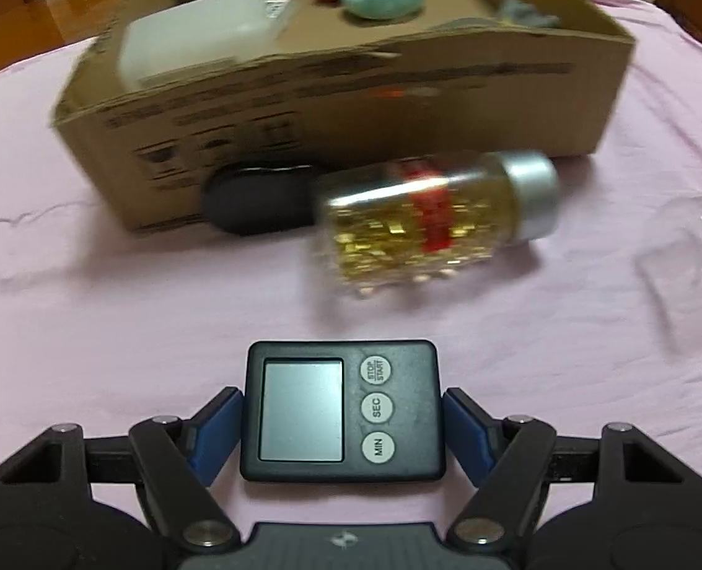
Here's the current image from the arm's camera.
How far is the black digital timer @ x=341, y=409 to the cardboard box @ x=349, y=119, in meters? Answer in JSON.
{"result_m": 0.111}
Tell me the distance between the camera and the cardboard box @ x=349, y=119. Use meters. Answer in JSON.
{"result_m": 0.178}
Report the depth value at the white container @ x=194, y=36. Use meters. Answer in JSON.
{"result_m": 0.204}
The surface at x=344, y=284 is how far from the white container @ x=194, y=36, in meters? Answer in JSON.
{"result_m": 0.150}
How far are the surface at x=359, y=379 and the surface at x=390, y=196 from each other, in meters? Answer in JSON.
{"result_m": 0.064}
